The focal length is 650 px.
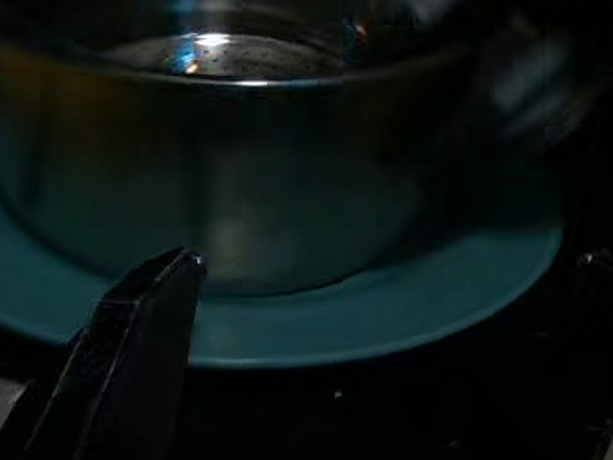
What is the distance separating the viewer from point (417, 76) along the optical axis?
0.140m

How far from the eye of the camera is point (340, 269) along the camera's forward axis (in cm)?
17.5

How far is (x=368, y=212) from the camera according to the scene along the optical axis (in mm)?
164

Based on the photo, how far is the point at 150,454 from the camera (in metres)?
0.082

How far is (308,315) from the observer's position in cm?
16.3

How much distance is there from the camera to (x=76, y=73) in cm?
13.1

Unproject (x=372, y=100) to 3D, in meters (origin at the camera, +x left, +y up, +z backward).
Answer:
(-0.014, 0.029, -0.137)

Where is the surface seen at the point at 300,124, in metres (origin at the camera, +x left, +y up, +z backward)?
(0.001, 0.023, -0.135)

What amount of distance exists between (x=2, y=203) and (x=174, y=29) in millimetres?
94

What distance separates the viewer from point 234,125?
13.3 cm

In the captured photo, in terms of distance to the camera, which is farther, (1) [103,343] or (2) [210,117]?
(2) [210,117]

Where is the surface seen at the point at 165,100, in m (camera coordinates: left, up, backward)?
(0.028, 0.027, -0.130)

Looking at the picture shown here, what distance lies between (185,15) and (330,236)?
0.398 ft

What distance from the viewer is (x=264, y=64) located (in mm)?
232

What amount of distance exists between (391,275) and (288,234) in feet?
0.126

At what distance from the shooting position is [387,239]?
0.591 ft

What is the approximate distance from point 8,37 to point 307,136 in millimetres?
66

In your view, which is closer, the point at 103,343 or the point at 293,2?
the point at 103,343

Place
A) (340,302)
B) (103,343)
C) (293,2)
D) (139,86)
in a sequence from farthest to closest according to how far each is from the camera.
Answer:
(293,2), (340,302), (139,86), (103,343)

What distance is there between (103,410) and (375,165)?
3.81 inches

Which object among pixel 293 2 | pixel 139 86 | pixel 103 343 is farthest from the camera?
pixel 293 2

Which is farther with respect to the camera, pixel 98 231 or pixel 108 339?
pixel 98 231

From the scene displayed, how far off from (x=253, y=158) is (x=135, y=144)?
0.025 meters
